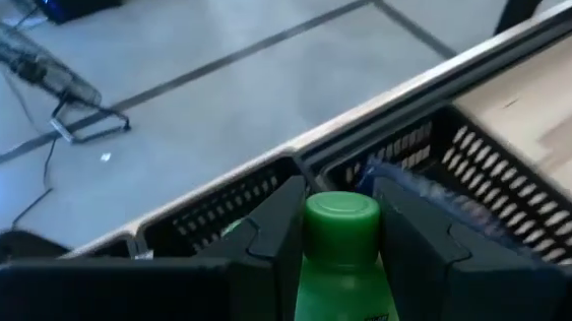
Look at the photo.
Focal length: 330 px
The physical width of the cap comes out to 2 cm.
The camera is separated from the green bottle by 8 cm.
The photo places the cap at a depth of 9 cm.
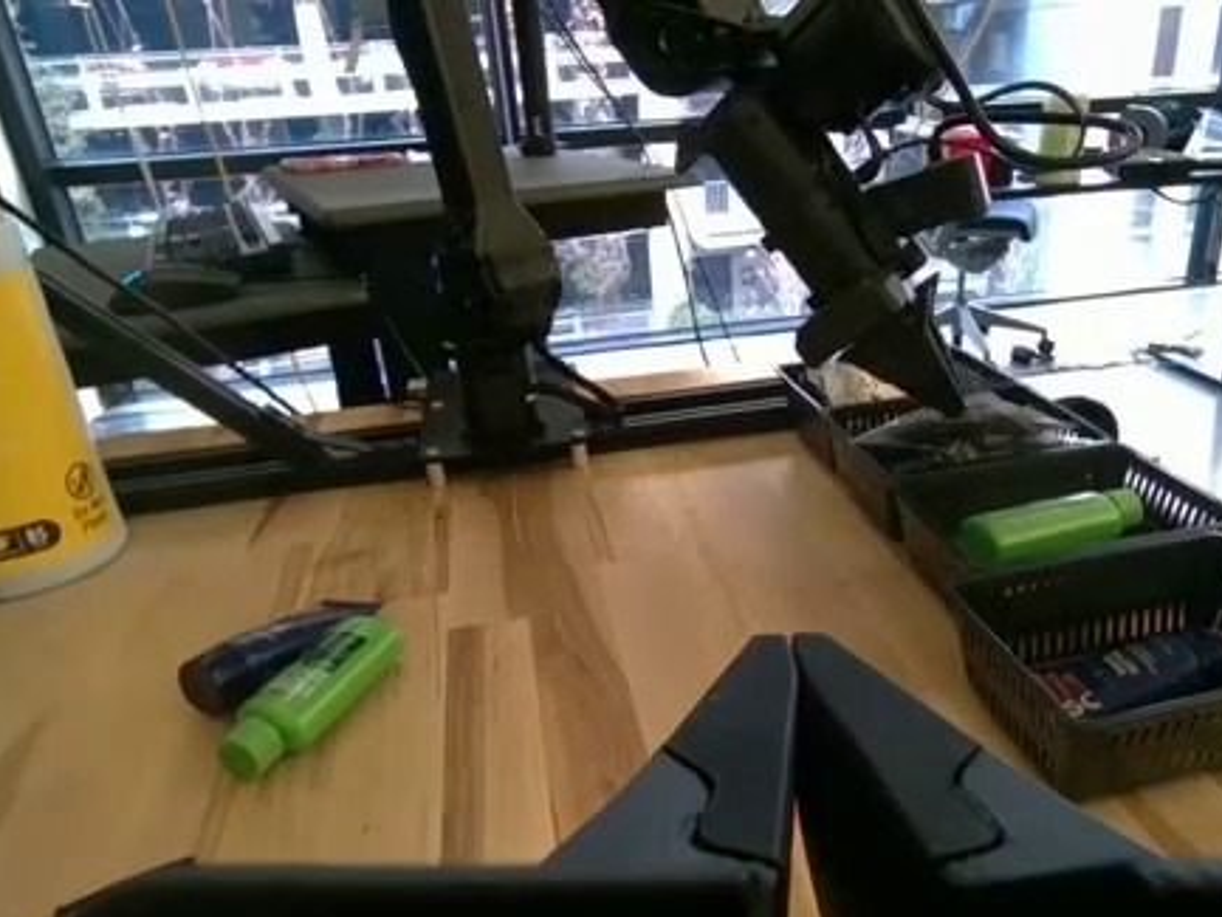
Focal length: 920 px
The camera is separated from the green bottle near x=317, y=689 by 42 cm.
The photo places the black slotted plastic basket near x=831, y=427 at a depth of 63 cm.
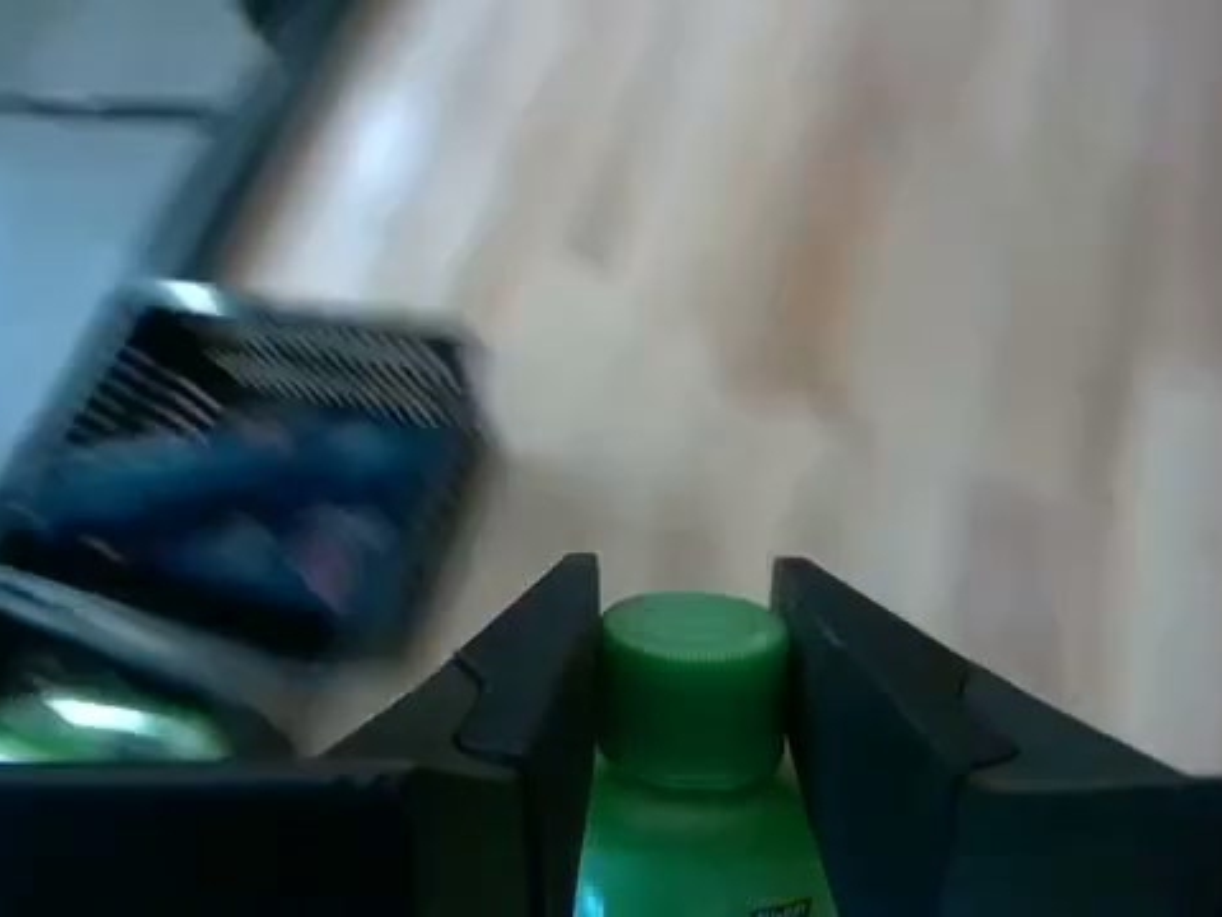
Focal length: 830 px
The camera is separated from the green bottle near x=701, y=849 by 8 cm.
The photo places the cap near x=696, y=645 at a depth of 9 cm.
